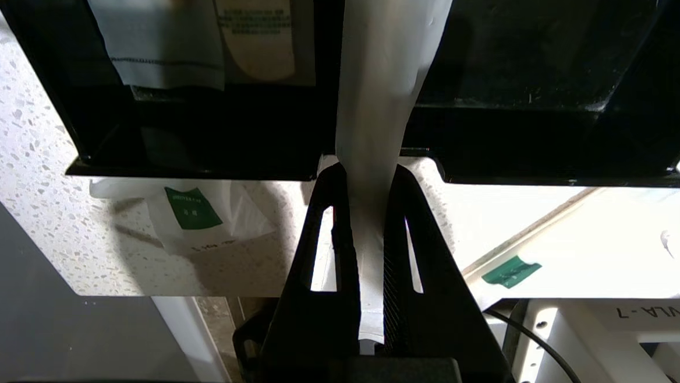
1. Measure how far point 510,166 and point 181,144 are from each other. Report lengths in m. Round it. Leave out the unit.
0.12
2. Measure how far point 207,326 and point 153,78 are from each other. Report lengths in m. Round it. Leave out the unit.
0.80
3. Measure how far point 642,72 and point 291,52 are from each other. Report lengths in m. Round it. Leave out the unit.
0.13
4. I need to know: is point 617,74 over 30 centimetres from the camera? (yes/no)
No.
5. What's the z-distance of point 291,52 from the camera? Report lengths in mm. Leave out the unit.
134
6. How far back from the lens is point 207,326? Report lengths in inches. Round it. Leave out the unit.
33
